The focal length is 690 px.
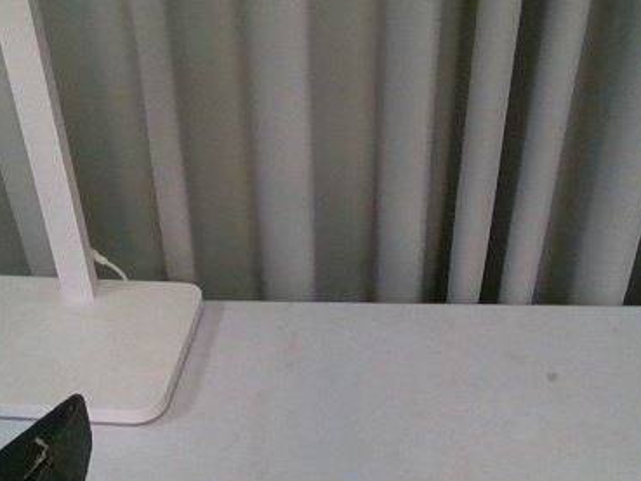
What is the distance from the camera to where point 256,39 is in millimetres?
544

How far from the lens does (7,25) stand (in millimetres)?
450

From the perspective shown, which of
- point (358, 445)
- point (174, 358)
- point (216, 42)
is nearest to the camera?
point (358, 445)

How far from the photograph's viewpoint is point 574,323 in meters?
0.579

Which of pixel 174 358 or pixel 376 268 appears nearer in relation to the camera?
pixel 174 358

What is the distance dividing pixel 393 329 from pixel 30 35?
348 millimetres

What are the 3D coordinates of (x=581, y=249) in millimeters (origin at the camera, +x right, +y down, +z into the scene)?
(223, 8, 599)

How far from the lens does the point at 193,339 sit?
56.0 centimetres

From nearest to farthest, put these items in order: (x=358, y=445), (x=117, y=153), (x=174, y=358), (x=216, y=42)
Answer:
(x=358, y=445) → (x=174, y=358) → (x=216, y=42) → (x=117, y=153)

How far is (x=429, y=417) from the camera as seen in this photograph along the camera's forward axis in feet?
1.572

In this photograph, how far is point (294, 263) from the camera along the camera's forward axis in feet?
2.083

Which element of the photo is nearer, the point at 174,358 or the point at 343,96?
the point at 174,358

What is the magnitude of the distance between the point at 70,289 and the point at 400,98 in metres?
0.315

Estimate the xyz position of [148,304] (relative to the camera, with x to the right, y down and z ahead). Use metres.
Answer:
(-0.145, 0.054, 0.580)

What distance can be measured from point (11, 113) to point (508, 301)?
17.85 inches

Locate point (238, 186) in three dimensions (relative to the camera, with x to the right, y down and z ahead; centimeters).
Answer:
(-7.4, -4.8, 62.2)

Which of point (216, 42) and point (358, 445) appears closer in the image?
point (358, 445)

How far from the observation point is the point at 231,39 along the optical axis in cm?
55.8

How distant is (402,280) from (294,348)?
0.450 ft

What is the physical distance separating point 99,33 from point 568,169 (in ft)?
1.319

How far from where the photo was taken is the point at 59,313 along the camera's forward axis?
1.868ft

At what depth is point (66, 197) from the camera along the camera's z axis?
0.524 m

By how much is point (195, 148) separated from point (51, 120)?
0.144m
